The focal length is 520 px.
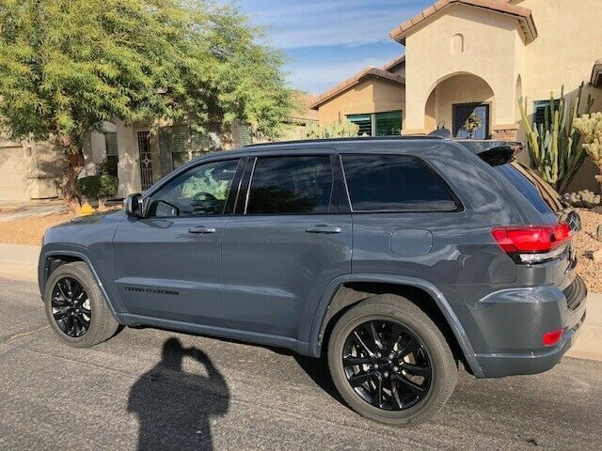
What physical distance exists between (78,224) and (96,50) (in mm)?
6073

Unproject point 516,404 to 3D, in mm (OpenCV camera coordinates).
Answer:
(1504, 1248, 3590)

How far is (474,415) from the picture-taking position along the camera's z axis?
343 centimetres

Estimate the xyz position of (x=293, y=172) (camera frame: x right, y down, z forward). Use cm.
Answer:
(-6, -39, 379)

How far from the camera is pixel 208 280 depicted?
3.96 metres

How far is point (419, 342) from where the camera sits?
10.5ft

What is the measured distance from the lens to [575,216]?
3.76 metres

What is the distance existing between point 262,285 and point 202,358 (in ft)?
4.06

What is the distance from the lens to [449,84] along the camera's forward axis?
13.6m

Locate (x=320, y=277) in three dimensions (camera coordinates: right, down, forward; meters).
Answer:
(0.13, 0.35, 3.45)

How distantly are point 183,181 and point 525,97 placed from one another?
11.1 meters

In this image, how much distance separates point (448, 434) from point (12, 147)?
21.4 metres

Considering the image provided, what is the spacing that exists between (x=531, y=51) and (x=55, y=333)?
12.4 meters

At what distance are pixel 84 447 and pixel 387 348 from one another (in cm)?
198

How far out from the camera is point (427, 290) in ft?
10.2

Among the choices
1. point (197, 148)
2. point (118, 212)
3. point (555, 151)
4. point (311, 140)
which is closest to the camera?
point (311, 140)

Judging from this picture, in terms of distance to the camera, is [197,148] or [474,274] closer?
[474,274]

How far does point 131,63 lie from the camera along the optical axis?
973cm

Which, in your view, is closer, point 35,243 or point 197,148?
point 35,243

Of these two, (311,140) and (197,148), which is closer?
(311,140)

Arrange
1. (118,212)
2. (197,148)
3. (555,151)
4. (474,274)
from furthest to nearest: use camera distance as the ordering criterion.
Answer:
(197,148), (555,151), (118,212), (474,274)

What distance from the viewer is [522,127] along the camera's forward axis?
41.6 feet

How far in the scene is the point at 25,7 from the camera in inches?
368
